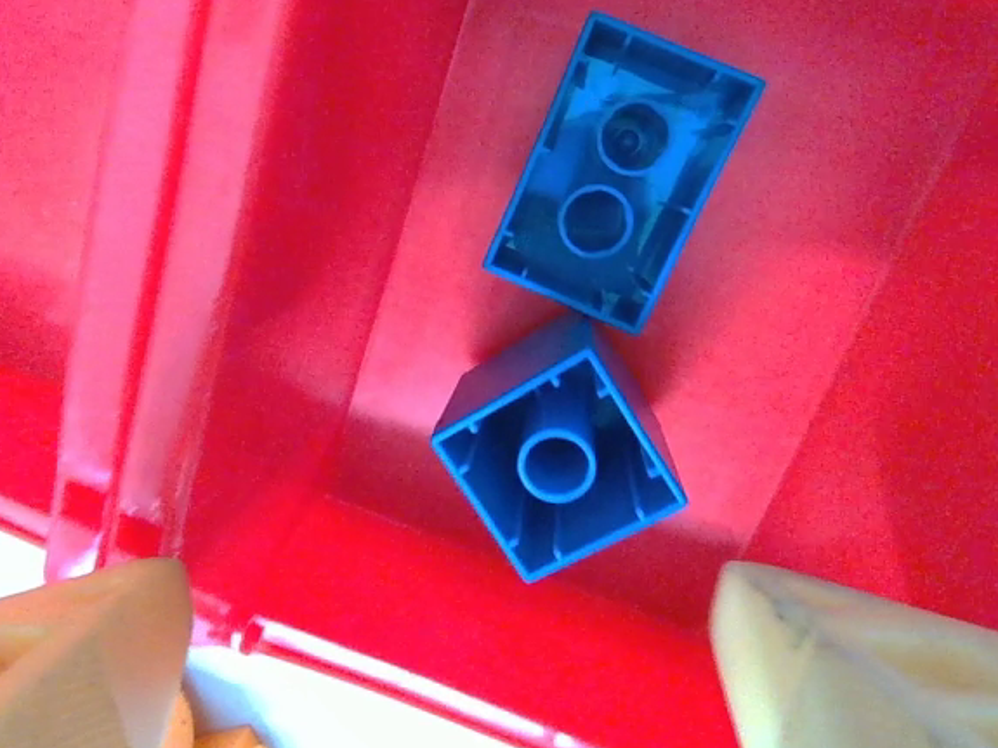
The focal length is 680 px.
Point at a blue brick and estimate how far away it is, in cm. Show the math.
Position in the image: (648, 115)
Edges: (568, 304), (678, 45)
Span in the image = sqrt((678 - 568)**2 + (304 - 45)**2) = 281 px
Actual span ~ 4.8 cm
Depth = focal length * actual span / span in the image = 680 * 4.8 / 281 = 11.6 cm
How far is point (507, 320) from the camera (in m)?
0.15
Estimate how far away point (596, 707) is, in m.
0.14
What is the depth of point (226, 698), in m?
0.20
